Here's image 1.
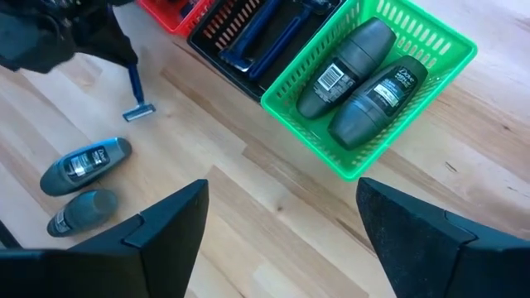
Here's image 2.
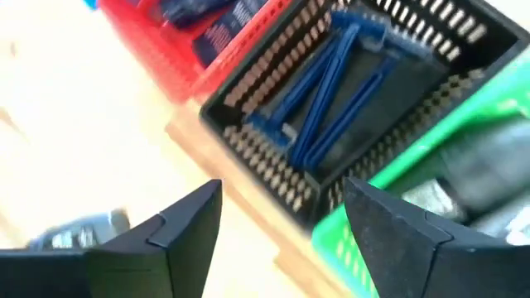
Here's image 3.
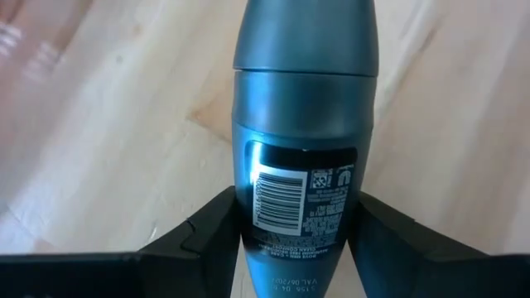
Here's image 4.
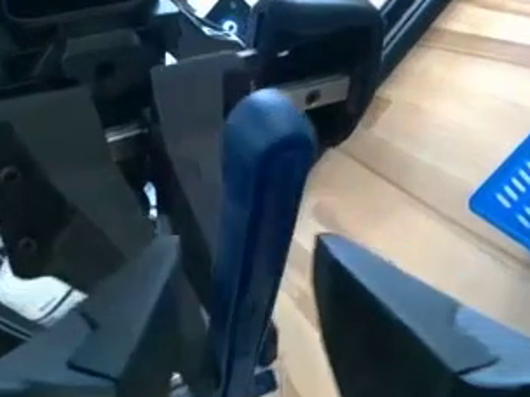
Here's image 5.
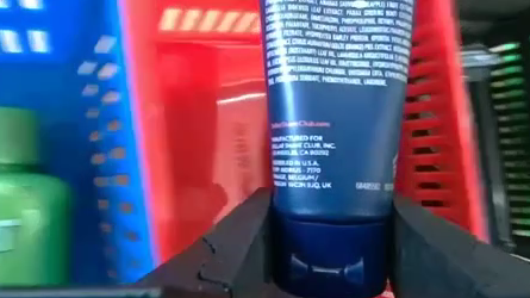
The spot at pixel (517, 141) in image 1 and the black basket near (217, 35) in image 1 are 31.9 cm apart.
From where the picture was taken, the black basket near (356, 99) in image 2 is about 19.5 cm away.
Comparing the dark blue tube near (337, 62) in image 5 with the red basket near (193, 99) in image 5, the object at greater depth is the red basket.
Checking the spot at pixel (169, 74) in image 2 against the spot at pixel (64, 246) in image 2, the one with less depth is the spot at pixel (169, 74) in image 2.
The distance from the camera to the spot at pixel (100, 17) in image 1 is 27.4 cm.
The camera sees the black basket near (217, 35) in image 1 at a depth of 30.4 cm.
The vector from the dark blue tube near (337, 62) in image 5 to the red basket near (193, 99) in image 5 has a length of 7.9 cm.
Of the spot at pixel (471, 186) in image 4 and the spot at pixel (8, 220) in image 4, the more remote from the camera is the spot at pixel (471, 186) in image 4.
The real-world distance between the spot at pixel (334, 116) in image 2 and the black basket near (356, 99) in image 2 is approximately 2.0 cm.
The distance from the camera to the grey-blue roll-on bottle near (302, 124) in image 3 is 6.7 cm.
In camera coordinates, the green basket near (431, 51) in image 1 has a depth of 24.8 cm.
